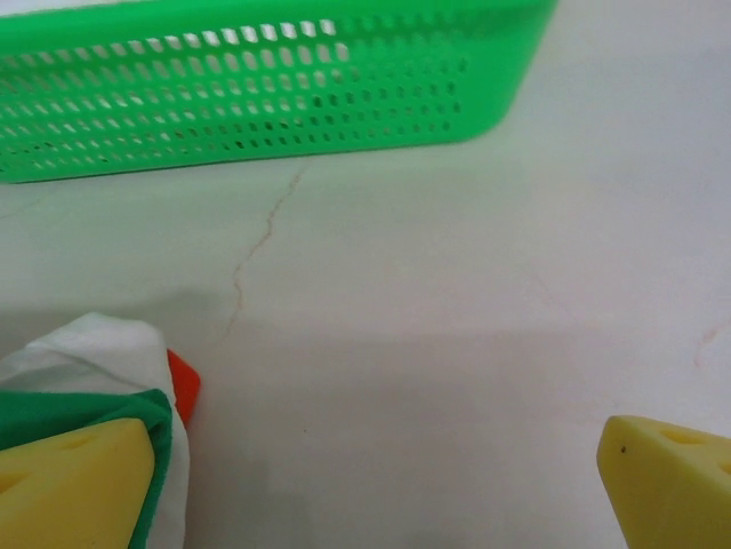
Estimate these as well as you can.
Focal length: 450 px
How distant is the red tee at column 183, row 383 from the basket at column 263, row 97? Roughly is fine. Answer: Roughly 12 cm.
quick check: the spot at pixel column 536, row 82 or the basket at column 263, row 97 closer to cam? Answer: The basket at column 263, row 97.
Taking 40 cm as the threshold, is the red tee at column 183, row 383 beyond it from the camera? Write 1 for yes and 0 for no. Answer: 0
